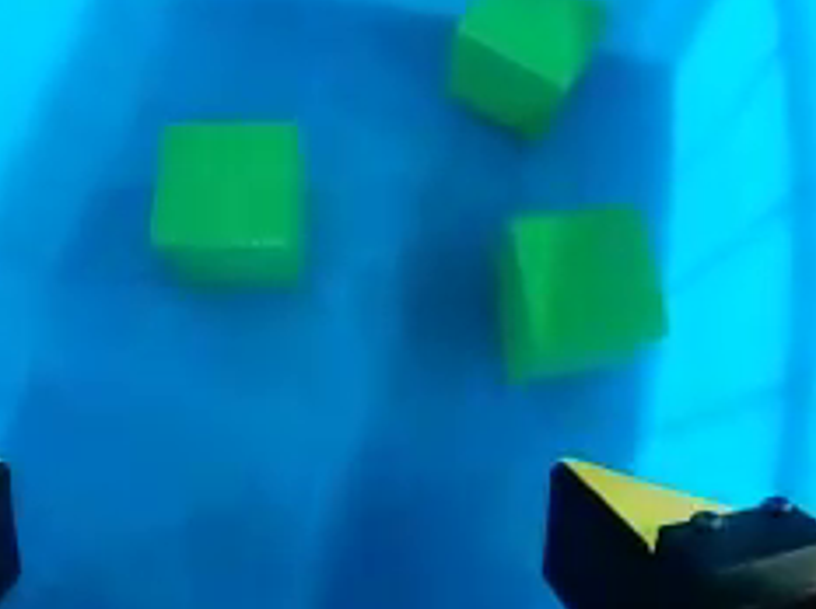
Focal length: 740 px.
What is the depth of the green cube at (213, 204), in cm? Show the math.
Real span ≈ 3.1 cm
Edges: (155, 204), (302, 204)
Span in pixels = 302 - 155 = 147 px
Distance from the camera = focal length * real span / span in pixels = 740 * 3.1 / 147 = 15.6 cm
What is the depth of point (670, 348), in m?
0.159
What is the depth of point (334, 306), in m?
0.174
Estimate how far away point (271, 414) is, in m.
0.166
